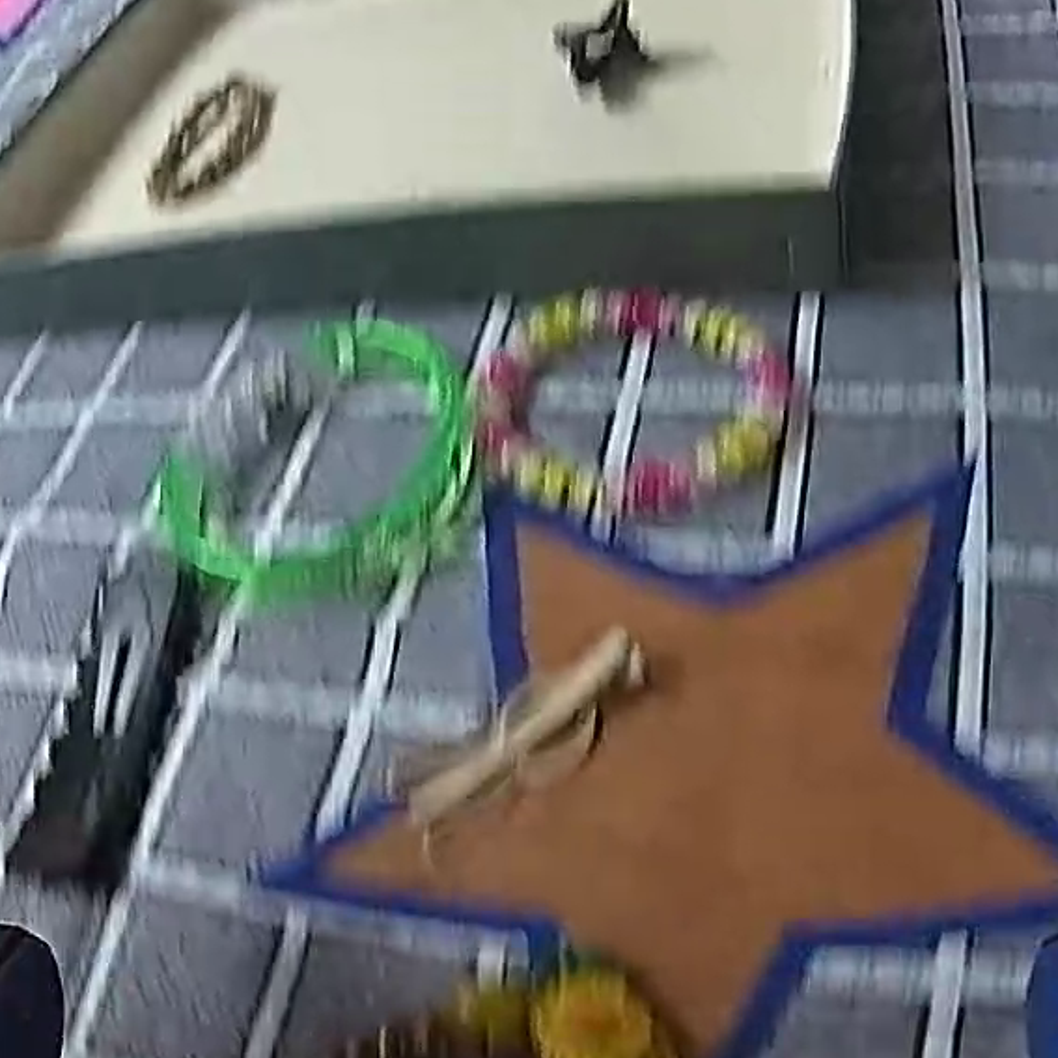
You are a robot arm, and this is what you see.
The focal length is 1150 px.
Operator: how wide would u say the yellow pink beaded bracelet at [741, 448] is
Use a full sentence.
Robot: For the yellow pink beaded bracelet at [741, 448], the width is 7.4 cm.
